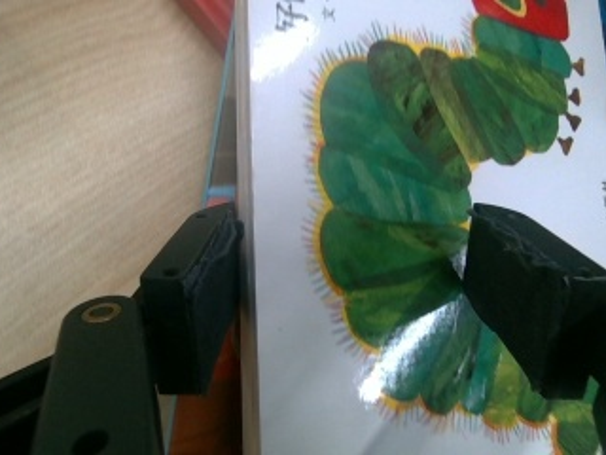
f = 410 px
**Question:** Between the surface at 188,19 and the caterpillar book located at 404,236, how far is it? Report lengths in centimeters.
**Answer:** 9.9 cm

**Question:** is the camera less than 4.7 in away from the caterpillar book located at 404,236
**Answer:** yes

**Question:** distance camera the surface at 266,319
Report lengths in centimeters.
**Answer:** 7.7 cm

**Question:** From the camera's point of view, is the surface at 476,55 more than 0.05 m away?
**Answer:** yes

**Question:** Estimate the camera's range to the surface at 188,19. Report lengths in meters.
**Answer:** 0.131 m

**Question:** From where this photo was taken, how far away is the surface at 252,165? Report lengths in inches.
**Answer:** 3.2 in

